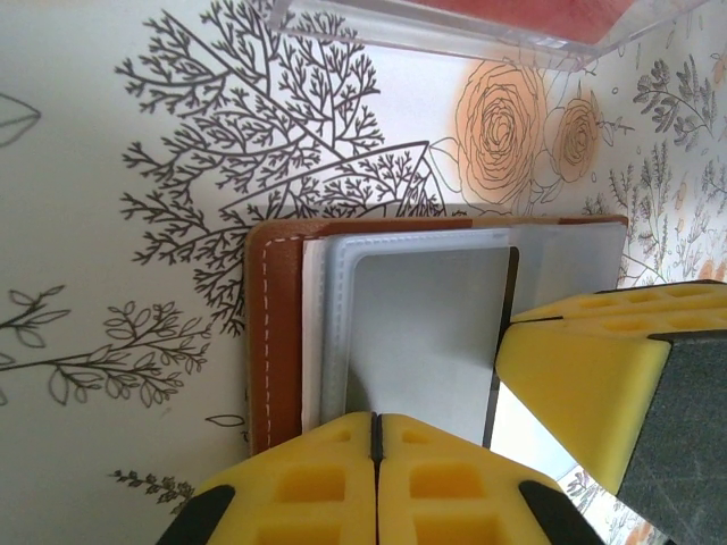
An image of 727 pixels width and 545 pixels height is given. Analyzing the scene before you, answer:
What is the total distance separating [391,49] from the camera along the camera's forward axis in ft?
0.288

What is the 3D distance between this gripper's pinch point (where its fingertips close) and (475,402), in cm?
4.1

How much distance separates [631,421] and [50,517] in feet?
0.346

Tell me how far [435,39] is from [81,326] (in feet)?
0.281

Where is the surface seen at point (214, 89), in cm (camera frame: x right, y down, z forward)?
(-2.4, -2.9, 6.8)

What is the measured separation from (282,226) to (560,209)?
105 millimetres

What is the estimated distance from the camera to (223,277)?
7.6 cm

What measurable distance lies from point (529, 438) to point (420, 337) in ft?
0.269

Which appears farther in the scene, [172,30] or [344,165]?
[344,165]

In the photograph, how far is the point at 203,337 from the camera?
0.250 feet

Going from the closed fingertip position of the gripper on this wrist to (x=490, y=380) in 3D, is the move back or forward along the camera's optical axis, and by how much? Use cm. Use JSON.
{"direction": "forward", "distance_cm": 3.1}

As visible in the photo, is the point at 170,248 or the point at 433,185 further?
the point at 433,185

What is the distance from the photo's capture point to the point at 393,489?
0.061 metres

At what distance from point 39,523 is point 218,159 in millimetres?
62

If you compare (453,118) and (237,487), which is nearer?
(237,487)

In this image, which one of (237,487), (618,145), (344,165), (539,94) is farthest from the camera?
(618,145)

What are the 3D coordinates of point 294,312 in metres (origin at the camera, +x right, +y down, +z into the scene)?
(-0.013, 0.007, 0.081)

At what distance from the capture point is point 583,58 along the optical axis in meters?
0.127

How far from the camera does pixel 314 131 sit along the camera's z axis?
0.081m

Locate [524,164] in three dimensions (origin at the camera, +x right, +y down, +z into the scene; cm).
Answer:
(4.5, -3.1, 12.6)

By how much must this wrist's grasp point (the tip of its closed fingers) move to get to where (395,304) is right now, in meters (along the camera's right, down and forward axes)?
(0.004, -0.028, 0.001)

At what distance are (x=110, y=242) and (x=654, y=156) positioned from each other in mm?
208

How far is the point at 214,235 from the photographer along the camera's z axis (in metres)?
0.073

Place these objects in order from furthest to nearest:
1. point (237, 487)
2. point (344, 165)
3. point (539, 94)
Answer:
point (539, 94), point (344, 165), point (237, 487)

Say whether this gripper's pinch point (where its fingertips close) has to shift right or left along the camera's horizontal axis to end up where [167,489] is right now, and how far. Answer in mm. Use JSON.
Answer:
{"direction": "left", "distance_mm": 37}

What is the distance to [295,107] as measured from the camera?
0.077 meters

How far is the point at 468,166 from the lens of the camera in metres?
0.111
